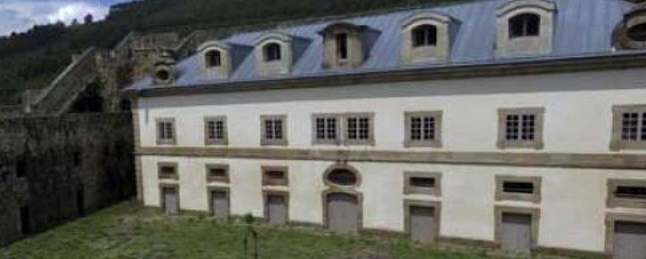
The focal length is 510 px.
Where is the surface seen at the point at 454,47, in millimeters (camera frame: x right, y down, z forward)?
(4700, -3062, 20671)

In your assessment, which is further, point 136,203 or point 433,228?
point 136,203

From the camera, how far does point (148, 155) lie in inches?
995

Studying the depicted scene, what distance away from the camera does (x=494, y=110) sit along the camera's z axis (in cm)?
1941

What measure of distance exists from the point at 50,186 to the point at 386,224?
50.8ft

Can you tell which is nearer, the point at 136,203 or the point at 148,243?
the point at 148,243

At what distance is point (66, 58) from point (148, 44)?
46781 millimetres

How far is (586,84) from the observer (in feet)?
60.1

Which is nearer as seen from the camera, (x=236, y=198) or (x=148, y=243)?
(x=148, y=243)

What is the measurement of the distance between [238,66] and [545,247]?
46.8 feet

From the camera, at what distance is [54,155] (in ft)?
75.6

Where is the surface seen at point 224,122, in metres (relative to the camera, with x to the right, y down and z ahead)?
(-4.59, -0.34, 23.38)

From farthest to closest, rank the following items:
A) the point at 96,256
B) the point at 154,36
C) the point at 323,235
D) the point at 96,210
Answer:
the point at 154,36 > the point at 96,210 > the point at 323,235 > the point at 96,256

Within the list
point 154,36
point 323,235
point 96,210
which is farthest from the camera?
point 154,36

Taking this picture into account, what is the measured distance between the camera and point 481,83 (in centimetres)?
1943

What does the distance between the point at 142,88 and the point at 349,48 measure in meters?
10.5

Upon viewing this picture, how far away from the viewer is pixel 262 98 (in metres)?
22.5

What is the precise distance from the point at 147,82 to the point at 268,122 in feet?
24.0

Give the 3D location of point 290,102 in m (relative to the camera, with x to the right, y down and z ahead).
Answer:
(-1.50, -1.17, 22.13)

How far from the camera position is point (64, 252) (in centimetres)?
1851

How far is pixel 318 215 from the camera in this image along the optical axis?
2226 centimetres

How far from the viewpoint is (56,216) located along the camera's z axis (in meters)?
23.0

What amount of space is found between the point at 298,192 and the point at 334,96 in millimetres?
4439
